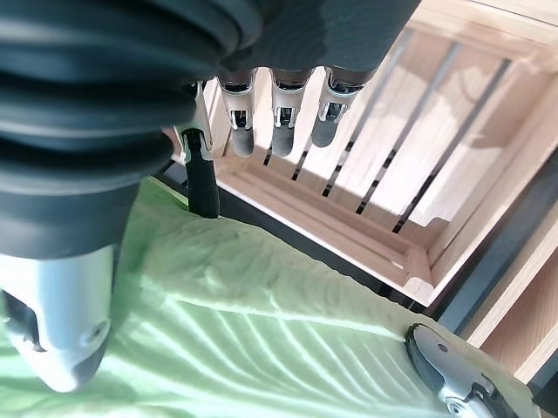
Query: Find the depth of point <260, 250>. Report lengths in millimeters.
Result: roughly 117mm
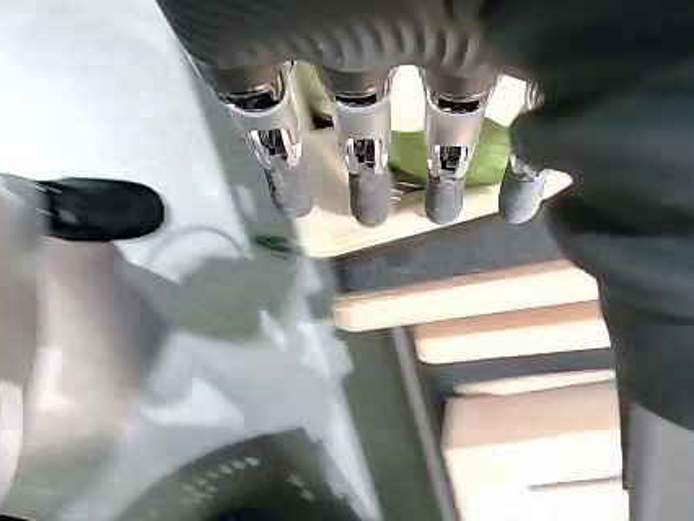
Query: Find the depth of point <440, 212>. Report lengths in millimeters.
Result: roughly 176mm
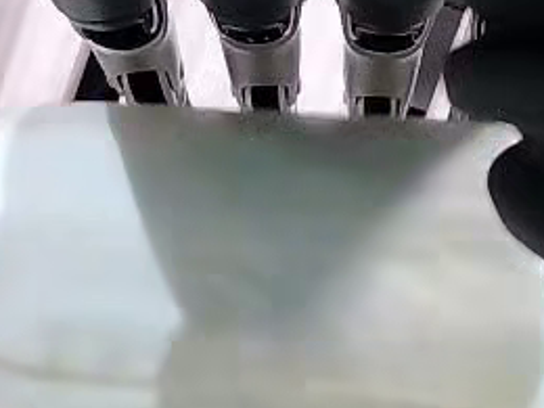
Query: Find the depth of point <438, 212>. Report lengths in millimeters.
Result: roughly 101mm
